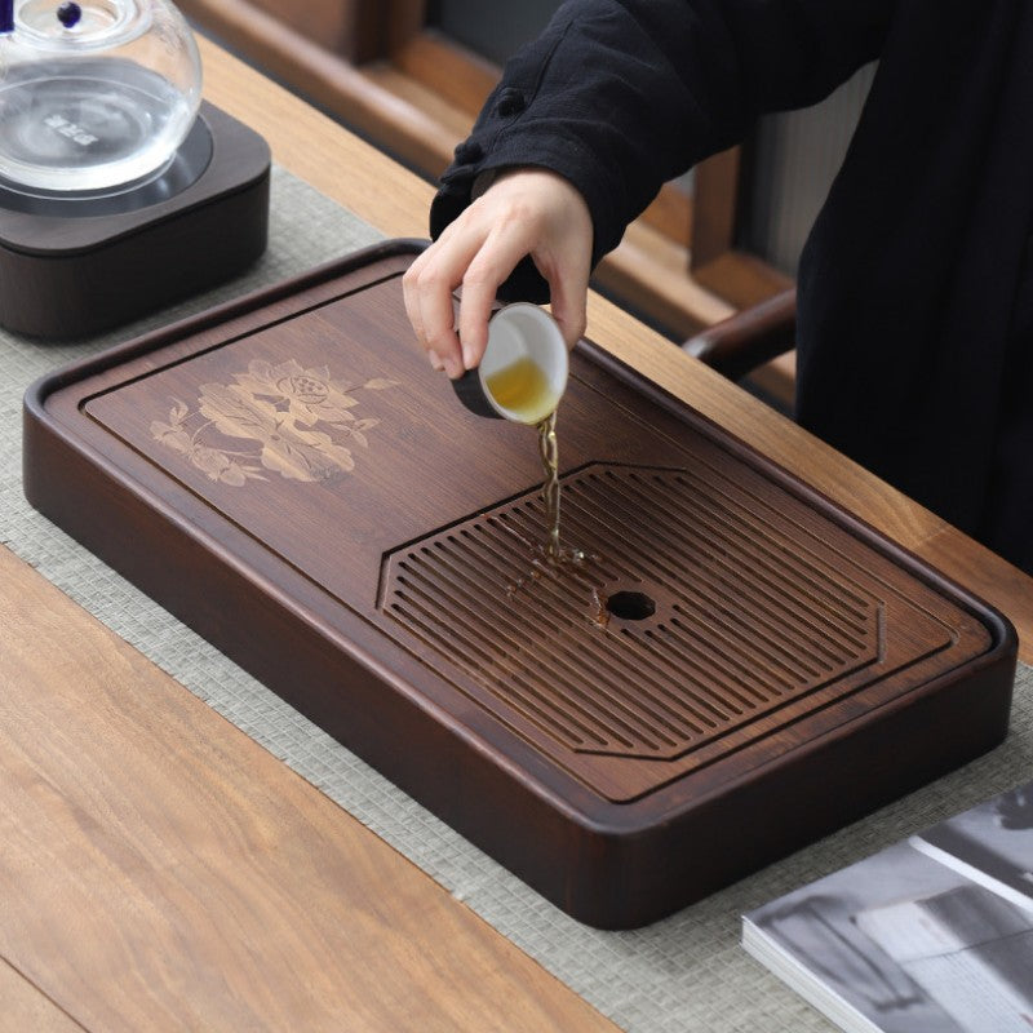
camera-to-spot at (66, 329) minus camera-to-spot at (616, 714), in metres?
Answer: 0.26 meters
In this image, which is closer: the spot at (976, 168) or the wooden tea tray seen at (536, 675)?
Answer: The wooden tea tray seen at (536, 675)
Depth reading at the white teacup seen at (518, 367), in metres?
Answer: 1.36 meters
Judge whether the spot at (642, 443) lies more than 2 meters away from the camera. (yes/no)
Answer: No
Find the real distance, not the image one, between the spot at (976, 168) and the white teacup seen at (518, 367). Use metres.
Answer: 0.31 meters
